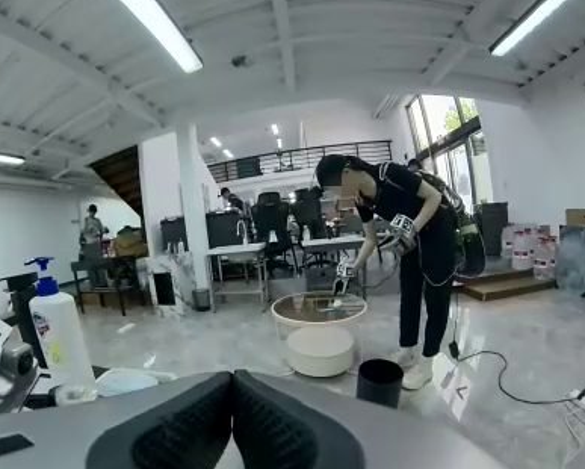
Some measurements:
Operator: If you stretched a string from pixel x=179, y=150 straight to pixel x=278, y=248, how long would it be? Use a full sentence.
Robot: Pixel x=179, y=150 and pixel x=278, y=248 sit about 2.1 m from each other.
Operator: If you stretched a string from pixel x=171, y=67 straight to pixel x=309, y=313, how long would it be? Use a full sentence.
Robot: Pixel x=171, y=67 and pixel x=309, y=313 sit about 3.0 m from each other.
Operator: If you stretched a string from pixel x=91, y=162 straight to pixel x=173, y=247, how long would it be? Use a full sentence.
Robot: Pixel x=91, y=162 and pixel x=173, y=247 sit about 2.7 m from each other.
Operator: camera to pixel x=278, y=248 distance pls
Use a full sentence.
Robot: The distance between the lens and pixel x=278, y=248 is 3.2 m.
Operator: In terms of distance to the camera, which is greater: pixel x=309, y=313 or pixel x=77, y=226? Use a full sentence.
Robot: Between pixel x=309, y=313 and pixel x=77, y=226, the greater distance from the camera belongs to pixel x=77, y=226.
